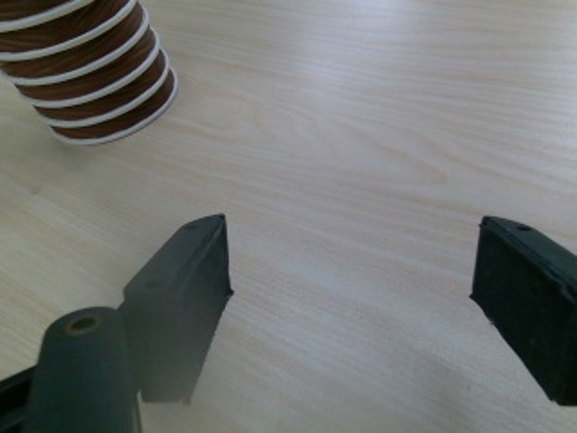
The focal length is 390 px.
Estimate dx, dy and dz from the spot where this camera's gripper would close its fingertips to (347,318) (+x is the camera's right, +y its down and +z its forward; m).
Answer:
(0.006, 0.031, 0.038)

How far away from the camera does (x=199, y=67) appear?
278mm

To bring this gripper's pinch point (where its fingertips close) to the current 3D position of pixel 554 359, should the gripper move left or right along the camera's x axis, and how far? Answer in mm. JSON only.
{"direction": "right", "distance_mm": 33}

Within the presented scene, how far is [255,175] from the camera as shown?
205mm

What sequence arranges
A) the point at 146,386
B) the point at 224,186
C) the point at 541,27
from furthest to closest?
the point at 541,27
the point at 224,186
the point at 146,386

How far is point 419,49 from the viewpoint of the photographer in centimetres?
24.6

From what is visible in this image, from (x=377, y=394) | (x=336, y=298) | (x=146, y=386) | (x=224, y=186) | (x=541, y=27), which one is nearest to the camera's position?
(x=146, y=386)

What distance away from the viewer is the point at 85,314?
0.068 m

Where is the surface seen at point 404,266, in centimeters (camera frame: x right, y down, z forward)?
(4.8, 2.0, 15.8)

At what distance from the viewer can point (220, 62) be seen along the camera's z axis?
278 millimetres

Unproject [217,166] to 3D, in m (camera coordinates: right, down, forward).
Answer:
(-0.038, -0.027, 0.214)

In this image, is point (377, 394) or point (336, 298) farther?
point (336, 298)

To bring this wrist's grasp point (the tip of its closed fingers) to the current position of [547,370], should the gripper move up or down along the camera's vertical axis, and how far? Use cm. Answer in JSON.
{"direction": "down", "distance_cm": 2.1}

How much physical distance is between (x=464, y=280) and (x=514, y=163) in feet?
0.228

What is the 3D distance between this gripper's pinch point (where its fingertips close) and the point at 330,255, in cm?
5.7

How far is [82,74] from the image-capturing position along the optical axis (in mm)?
212

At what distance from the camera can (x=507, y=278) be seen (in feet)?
0.274

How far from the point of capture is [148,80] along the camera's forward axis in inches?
9.42

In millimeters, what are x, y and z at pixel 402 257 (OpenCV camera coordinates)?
(48, 17, 160)

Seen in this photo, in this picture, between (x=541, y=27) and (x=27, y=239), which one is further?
(x=541, y=27)

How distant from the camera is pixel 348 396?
0.436 ft

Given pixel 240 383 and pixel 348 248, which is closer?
pixel 240 383

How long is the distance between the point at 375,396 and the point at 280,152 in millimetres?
130

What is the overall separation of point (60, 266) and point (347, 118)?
16.4 cm

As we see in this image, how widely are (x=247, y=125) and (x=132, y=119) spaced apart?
2.81 inches

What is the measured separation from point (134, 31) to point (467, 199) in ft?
0.649

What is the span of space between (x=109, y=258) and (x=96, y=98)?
0.094 meters
